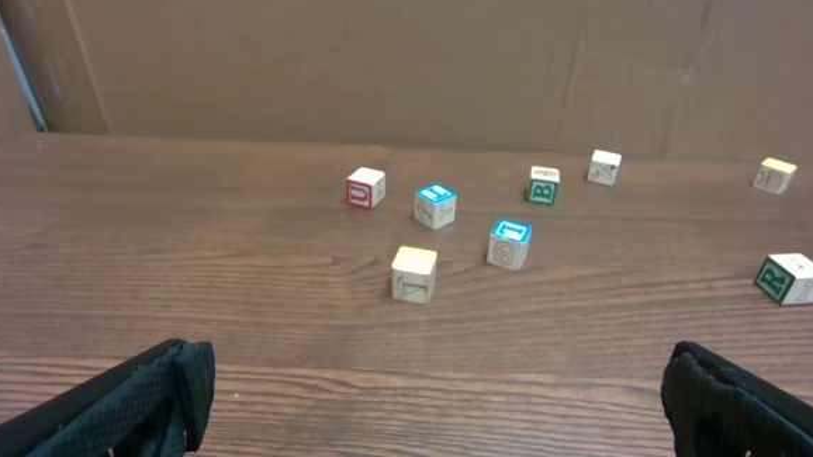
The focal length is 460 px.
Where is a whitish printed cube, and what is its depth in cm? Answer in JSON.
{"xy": [792, 280], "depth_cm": 35.7}
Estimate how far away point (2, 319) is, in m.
0.322
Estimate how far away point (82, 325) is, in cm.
32.1
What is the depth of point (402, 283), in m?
0.347
